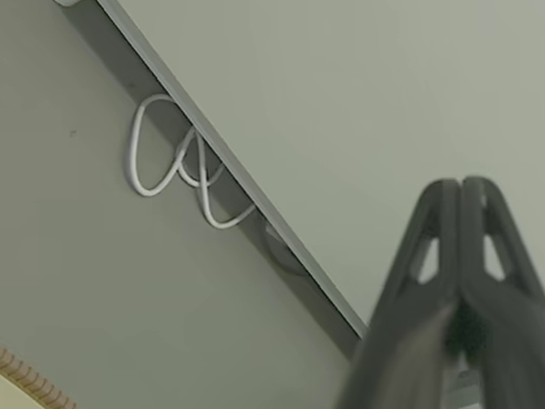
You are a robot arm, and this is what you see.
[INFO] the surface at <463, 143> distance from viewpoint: 72.6cm
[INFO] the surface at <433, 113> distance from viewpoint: 71.5cm
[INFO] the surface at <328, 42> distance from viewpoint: 70.2cm
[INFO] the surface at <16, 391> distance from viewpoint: 46.8cm
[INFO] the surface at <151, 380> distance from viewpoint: 75.2cm
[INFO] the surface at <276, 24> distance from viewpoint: 71.0cm
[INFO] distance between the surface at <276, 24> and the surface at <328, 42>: 5.9cm
